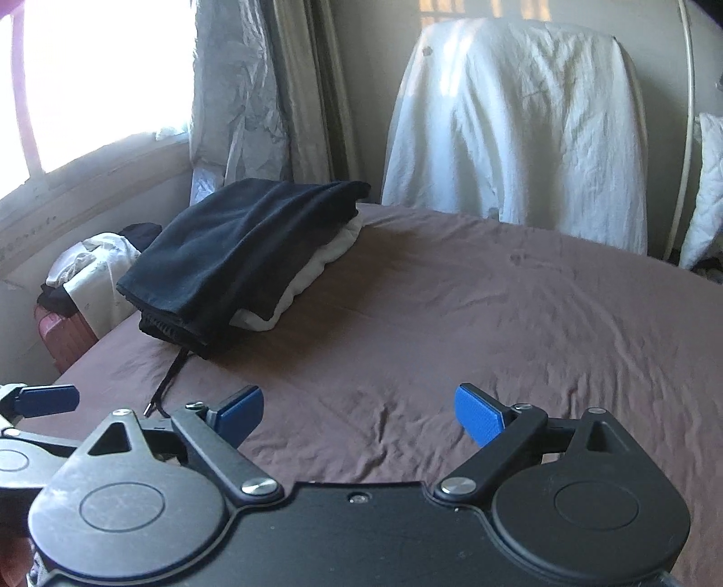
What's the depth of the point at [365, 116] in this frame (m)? I'd estimate 1.182m.
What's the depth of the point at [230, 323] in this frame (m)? I'd estimate 0.501m.
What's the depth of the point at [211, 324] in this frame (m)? I'd estimate 0.445m.
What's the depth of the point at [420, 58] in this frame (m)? I'd estimate 0.812m.
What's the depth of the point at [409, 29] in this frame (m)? I'd estimate 0.952m.
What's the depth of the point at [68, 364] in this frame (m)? I'd estimate 0.530m.
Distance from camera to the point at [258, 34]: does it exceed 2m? no
